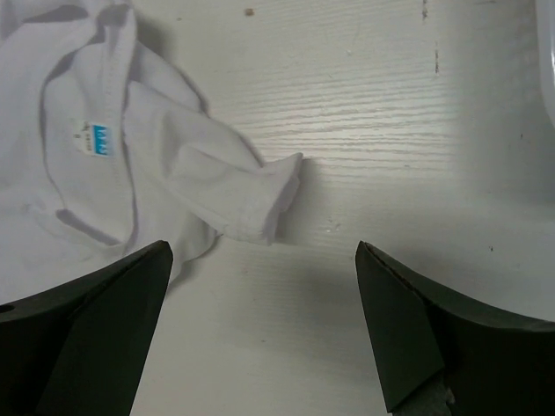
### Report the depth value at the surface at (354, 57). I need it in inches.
8.5in.

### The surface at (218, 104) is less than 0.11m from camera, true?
No.

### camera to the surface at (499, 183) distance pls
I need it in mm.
195mm.

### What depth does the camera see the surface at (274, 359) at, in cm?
24.8cm.

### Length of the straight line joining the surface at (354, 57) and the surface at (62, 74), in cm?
21.6cm.

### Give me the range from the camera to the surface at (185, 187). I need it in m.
0.216m.

